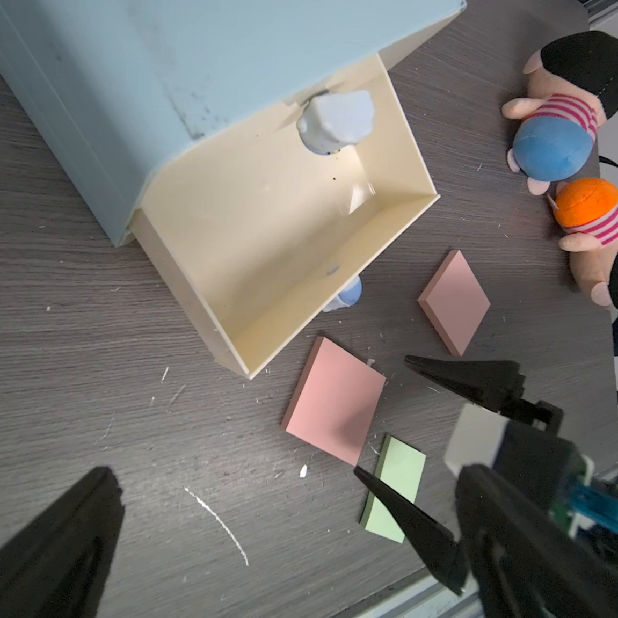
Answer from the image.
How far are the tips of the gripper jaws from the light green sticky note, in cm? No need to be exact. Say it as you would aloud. Twenty-nine centimetres.
